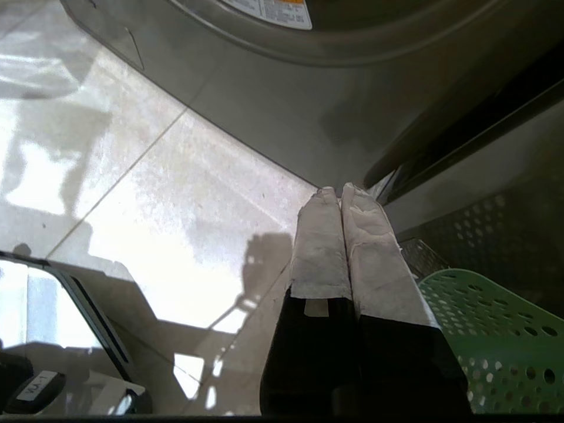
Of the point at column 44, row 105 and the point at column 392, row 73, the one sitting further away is the point at column 44, row 105.
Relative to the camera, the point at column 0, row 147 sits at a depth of 27.4 in.
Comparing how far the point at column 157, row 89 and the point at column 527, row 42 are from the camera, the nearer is the point at column 527, row 42.
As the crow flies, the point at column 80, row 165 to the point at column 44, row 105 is 5.3 in.
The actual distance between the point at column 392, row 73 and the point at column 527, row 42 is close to 4.9 in.
